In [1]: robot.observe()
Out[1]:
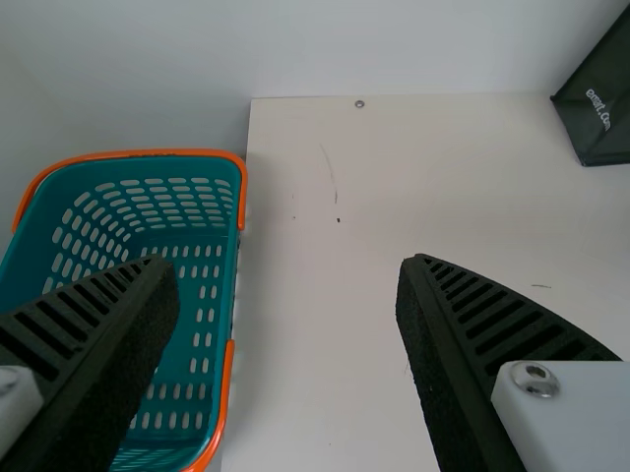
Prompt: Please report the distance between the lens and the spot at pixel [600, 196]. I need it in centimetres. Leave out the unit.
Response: 50.7

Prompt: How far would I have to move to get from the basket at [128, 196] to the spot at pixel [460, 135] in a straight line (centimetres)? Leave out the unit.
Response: 49.4

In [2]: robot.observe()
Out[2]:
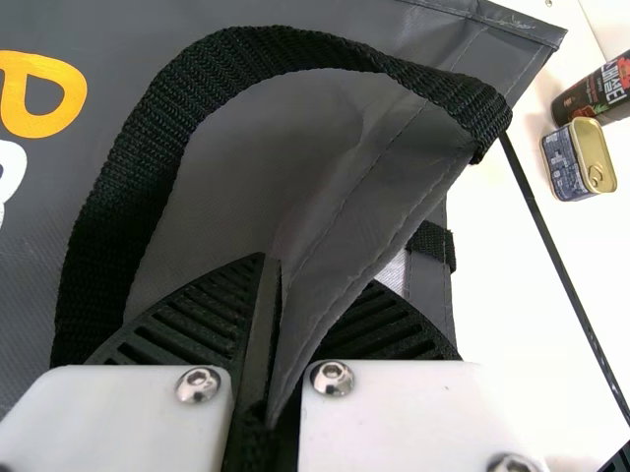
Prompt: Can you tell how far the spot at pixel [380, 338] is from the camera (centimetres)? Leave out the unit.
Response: 9.1

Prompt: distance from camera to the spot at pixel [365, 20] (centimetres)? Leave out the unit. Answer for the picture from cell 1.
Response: 49.2

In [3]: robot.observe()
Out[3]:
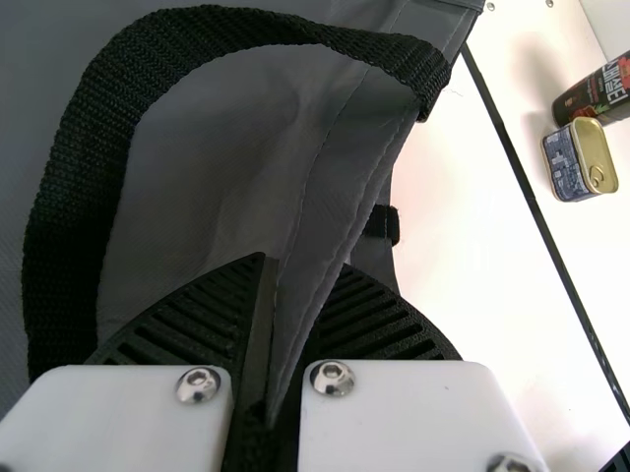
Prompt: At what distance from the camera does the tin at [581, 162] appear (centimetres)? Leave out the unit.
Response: 46.8

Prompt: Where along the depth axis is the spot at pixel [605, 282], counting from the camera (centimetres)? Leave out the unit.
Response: 49.4

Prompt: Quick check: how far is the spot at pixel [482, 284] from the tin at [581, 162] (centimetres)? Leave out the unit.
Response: 21.2

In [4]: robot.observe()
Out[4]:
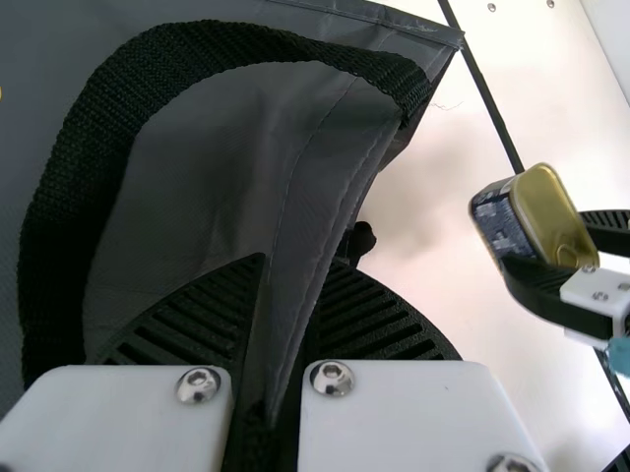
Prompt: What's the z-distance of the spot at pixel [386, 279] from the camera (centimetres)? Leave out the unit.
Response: 36.6

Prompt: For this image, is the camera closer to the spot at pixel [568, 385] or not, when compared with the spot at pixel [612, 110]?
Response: Yes

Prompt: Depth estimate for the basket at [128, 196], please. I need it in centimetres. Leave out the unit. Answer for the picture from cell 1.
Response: 56.1

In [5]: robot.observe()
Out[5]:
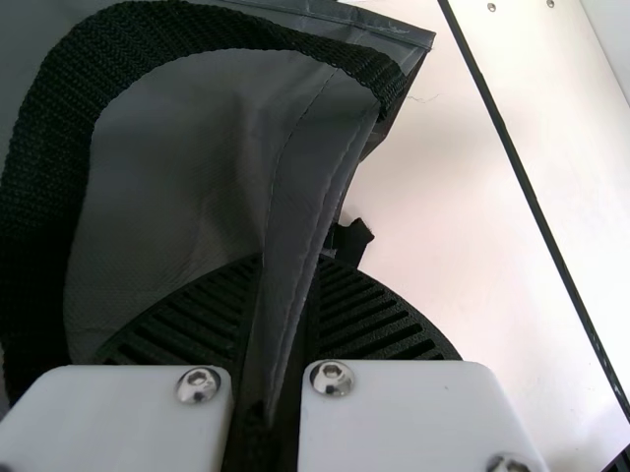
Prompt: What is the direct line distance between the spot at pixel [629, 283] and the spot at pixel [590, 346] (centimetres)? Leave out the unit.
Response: 12.8

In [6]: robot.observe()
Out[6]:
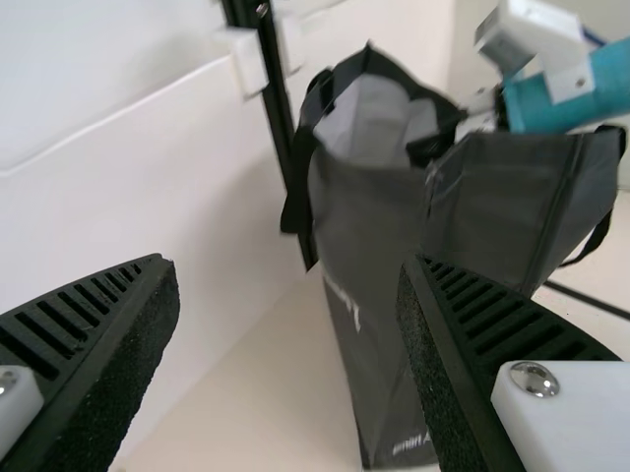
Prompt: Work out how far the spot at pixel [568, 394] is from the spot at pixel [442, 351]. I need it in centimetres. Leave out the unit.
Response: 2.4

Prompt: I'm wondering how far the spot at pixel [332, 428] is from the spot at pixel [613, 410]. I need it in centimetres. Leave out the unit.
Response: 50.6

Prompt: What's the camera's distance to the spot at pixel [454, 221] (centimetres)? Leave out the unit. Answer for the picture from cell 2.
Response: 41.6

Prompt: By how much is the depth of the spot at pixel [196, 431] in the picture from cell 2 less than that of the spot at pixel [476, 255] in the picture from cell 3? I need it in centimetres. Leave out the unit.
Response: 35.3

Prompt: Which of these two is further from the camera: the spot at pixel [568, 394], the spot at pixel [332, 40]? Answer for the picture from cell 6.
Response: spot at pixel [332, 40]

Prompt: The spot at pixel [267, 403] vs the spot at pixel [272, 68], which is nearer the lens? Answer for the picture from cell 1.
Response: spot at pixel [267, 403]

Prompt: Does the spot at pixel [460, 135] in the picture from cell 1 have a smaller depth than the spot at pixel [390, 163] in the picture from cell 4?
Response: No

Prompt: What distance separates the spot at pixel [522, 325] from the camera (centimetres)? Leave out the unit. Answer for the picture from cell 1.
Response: 8.5

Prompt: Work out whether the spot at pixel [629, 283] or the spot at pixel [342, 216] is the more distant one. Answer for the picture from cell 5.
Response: spot at pixel [629, 283]

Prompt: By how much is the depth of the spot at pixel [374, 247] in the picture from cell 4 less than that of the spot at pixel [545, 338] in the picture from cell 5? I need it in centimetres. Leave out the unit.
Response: 6.1

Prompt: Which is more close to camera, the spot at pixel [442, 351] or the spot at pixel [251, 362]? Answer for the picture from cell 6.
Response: spot at pixel [442, 351]

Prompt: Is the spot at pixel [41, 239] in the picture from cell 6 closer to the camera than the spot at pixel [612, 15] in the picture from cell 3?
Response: Yes

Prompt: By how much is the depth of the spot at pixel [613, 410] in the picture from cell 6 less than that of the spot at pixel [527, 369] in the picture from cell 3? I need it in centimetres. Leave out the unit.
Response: 35.1

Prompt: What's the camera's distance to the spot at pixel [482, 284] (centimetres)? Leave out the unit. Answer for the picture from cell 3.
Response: 41.2

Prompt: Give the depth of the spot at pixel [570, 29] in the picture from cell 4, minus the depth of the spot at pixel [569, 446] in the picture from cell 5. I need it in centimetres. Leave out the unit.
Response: 17.3

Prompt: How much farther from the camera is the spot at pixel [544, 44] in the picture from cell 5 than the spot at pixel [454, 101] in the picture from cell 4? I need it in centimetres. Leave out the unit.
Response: 9.5

